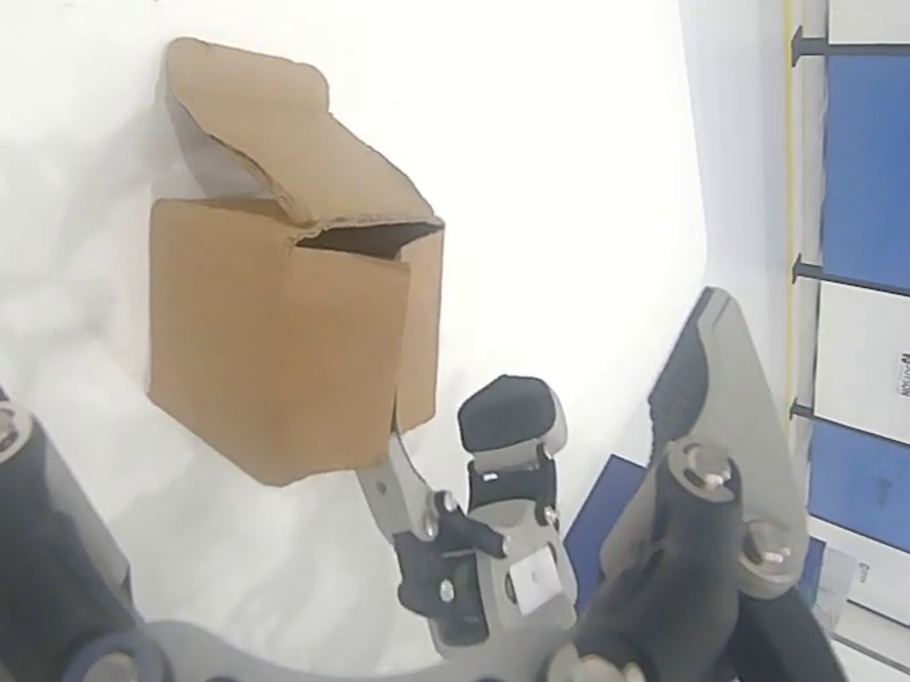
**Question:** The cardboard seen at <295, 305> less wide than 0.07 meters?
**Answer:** Nope

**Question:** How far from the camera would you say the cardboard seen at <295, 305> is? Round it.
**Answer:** Approximately 20 centimeters

